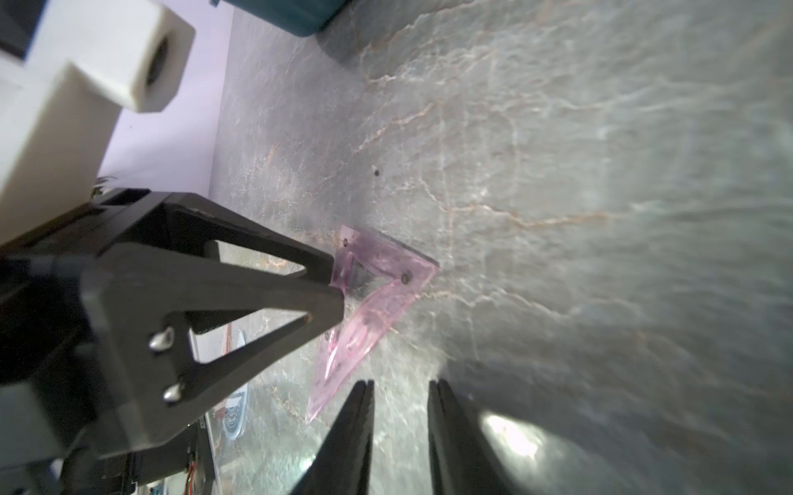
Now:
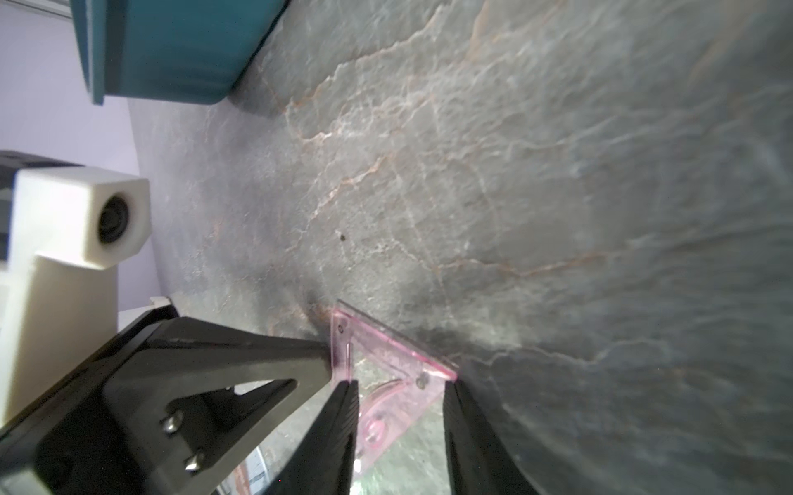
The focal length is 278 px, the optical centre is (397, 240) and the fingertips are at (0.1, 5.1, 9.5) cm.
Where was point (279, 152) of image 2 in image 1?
[345, 89]
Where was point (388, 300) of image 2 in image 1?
[399, 235]
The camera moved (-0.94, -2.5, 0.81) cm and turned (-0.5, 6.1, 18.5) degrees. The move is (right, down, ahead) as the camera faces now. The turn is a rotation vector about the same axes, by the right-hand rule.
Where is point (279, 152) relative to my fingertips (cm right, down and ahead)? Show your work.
Match in image 1: (345, 89)
Lens distortion: small, but non-square pixels can throw off triangulation
Depth by eye ≈ 15.8 cm
Right of the camera ≈ -6.7 cm
Down from the camera ≈ -4.7 cm
From the fingertips = (right, down, depth) - fingertips = (-6.7, -4.7, 15.8) - (0.1, 5.1, 9.5) = (-6.8, -9.8, 6.3) cm
Would the fingertips close on that exact spot? no
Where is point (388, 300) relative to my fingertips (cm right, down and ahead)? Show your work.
Match in image 1: (399, 235)
Lens distortion: small
Without the rotation = (399, 235) rotated by (0.5, -6.1, -18.5) degrees = (368, 237)
Parallax in y = 237 - 300 = -63 px
Pixels from centre = 237 - 240 = -3 px
Depth = (focal length × move down - pixels from centre × move ahead) / parallax = (278 × (-2.5) - (-3) × 0.81) / (-63) = (-695 - (-2.43)) / (-63) = -692.57 / (-63) = 11.0 cm
Right of the camera ≈ -0.4 cm
Down from the camera ≈ 2.2 cm
From the fingertips = (right, down, depth) - fingertips = (-0.4, 2.2, 11.0) - (0.1, 5.1, 9.5) = (-0.5, -2.9, 1.5) cm
Would the fingertips close on that exact spot? no
